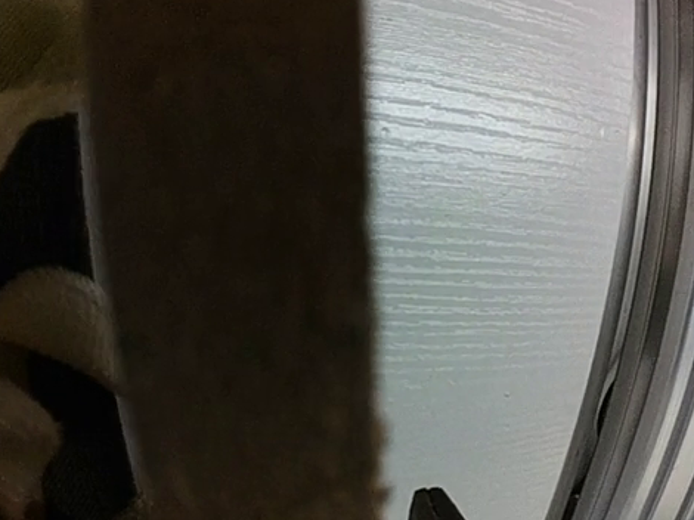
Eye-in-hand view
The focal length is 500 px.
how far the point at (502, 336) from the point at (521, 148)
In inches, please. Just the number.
2
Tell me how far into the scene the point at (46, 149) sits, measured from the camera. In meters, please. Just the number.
0.09
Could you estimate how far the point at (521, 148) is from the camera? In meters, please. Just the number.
0.13
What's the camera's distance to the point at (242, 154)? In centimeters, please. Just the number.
11
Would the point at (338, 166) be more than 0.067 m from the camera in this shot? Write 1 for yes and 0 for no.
1
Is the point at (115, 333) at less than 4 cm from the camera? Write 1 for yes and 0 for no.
0
